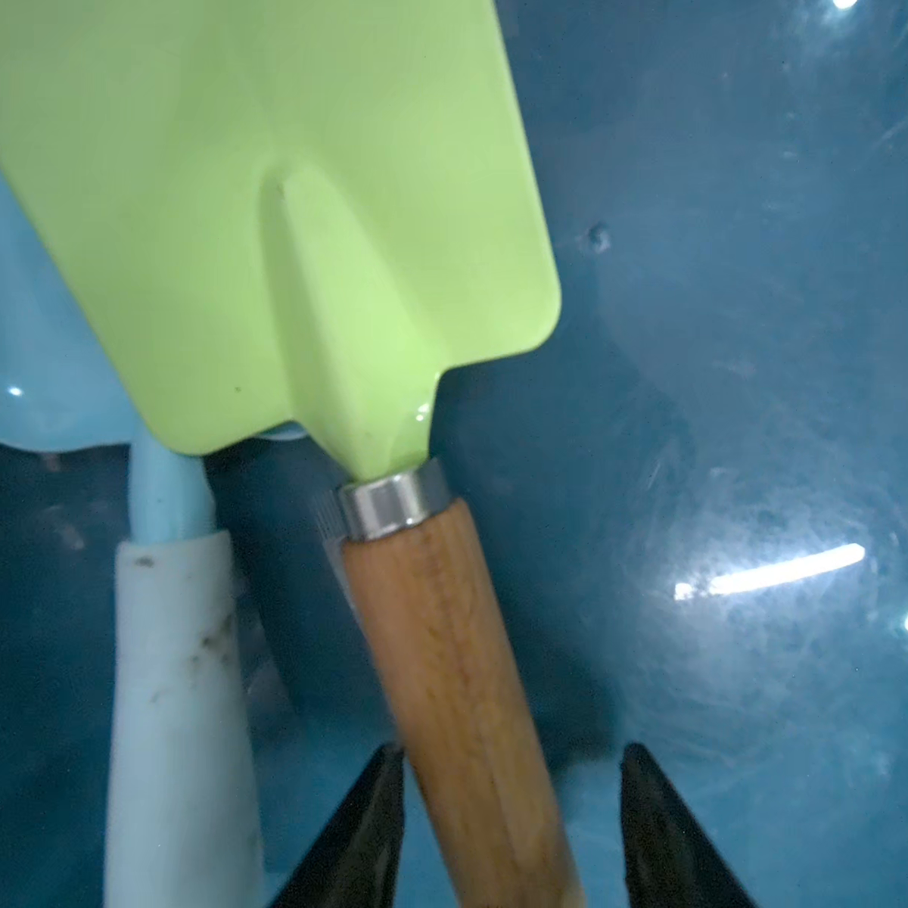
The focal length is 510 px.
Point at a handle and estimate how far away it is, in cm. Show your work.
Position in the image: (424, 597)
Opposite edges: (402, 738), (526, 701)
Span in the image = √((526 − 402)² + (738 − 701)²) = 129 px
Physical span ≈ 2.0 cm
Distance from the camera = focal length × physical span ÷ span in the image = 510 × 2.0 ÷ 129 = 7.9 cm
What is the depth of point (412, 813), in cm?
12.0
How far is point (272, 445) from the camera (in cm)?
9.8
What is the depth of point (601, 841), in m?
0.119
